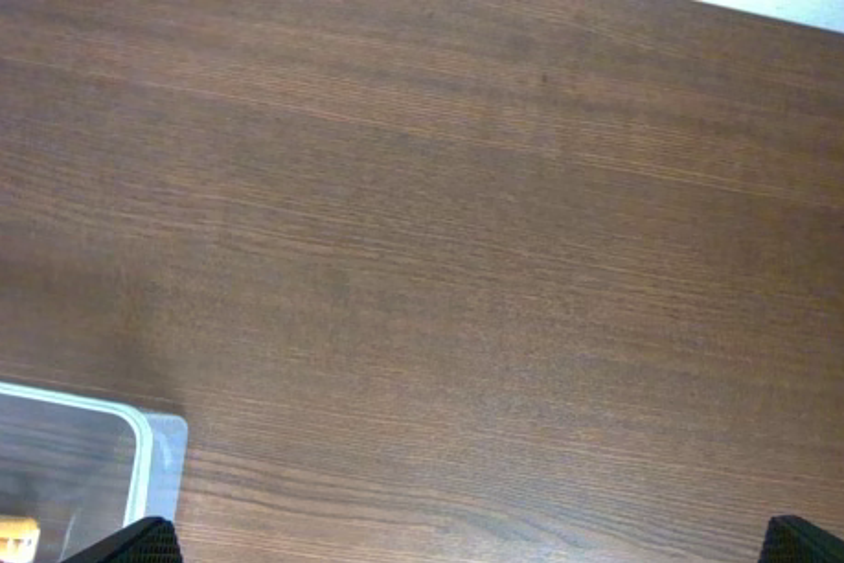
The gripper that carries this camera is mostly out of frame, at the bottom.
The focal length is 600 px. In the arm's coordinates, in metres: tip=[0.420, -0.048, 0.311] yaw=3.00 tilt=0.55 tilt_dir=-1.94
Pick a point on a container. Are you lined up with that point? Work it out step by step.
Container: pixel (59, 459)
Where the gripper would land: (399, 428)
Gap right in the picture ≈ -0.219 m
Gap up in the picture ≈ -0.020 m
Picture right, in the arm's axes = (cos(yaw), sin(yaw)) = (cos(3.00), sin(3.00)) = (-0.990, 0.141)
Picture up, in the arm's axes = (-sin(yaw), cos(yaw)) = (-0.141, -0.990)
Move = gap right · picture right + gap up · picture up = -0.219 · (-0.990, 0.141) + (-0.020) · (-0.141, -0.990) = (0.220, -0.011) m
Goal = tip + move = (0.420, -0.048) + (0.220, -0.011) = (0.640, -0.059) m
Distance to move = √(0.220² + (-0.011)²) = 0.220 m
Lined up (within 0.02 m)? 0.220 ≥ 0.02, so no
